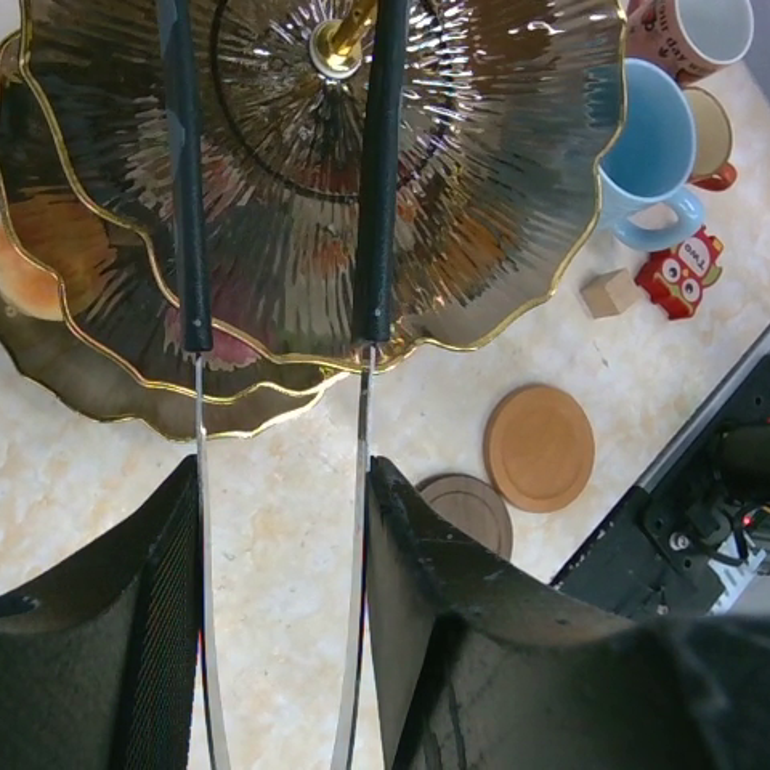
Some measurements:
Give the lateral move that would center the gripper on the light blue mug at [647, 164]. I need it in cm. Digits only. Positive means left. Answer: -24.2
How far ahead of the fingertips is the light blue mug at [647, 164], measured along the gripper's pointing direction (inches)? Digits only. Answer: 13.1
